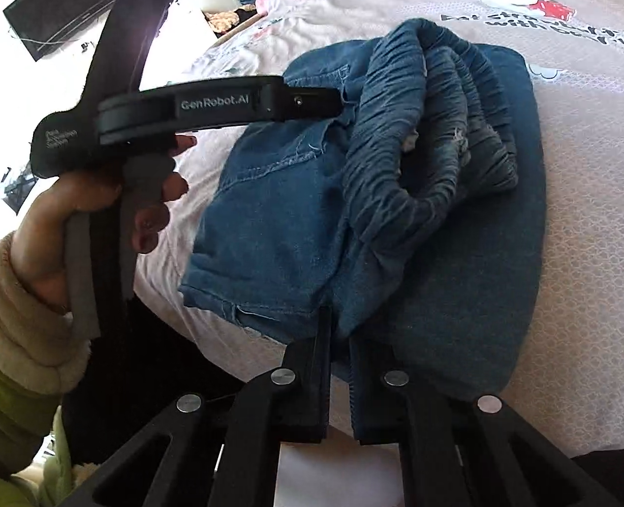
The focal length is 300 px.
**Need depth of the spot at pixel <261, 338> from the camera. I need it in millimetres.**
~165 millimetres

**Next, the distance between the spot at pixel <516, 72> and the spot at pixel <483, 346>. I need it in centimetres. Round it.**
~17 centimetres

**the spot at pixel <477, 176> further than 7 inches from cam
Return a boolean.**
false

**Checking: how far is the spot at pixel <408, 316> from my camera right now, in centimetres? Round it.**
~11 centimetres

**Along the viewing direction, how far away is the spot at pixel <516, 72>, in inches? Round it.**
~5 inches

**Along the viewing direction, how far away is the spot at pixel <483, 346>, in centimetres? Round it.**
~9 centimetres

